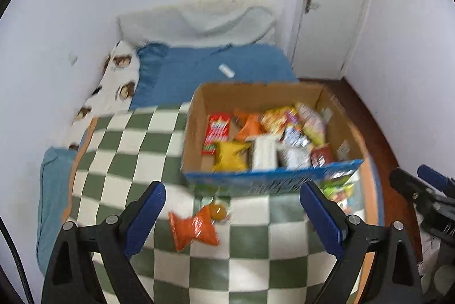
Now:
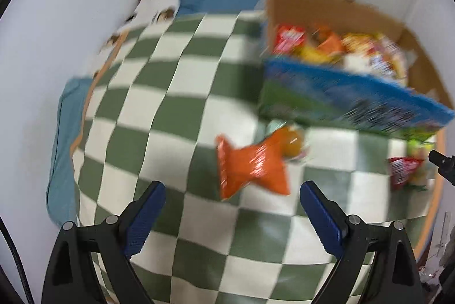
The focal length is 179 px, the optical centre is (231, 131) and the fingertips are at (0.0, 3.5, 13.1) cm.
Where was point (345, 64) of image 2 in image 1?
[254, 149]
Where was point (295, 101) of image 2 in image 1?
[212, 188]
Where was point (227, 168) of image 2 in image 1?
[177, 231]
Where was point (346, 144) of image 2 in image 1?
[261, 206]
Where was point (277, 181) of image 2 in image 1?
[211, 237]
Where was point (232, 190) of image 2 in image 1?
[183, 245]
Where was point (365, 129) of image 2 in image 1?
[274, 193]
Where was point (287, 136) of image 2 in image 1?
[214, 208]
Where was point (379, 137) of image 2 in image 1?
[291, 194]
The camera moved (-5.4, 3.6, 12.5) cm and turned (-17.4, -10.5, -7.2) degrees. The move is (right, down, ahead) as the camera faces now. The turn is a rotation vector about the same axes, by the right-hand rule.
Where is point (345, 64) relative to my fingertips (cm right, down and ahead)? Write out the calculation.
In image 1: (254, 149)
Lens distortion: too large to triangulate
Estimated depth ≈ 20.8 cm
Right of the camera ≈ 16.7 cm
Down from the camera ≈ -9.8 cm
From the fingertips = (right, down, depth) - fingertips = (16.7, -9.8, 20.8) - (0.0, 3.5, 13.1) = (16.7, -13.3, 7.7) cm
Between the fingers? no
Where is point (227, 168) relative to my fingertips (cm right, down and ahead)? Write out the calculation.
In image 1: (177, 231)
Lens distortion: too large to triangulate
Estimated depth ≈ 21.5 cm
Right of the camera = (x - centre x) * depth / focal length = (227 - 231) * 21.5 / 179 = -0.5 cm
Down from the camera = (y - centre y) * depth / focal length = (168 - 131) * 21.5 / 179 = 4.4 cm
From the fingertips = (right, down, depth) - fingertips = (-0.5, 4.4, 21.5) - (0.0, 3.5, 13.1) = (-0.5, 0.9, 8.4) cm
Between the fingers? no
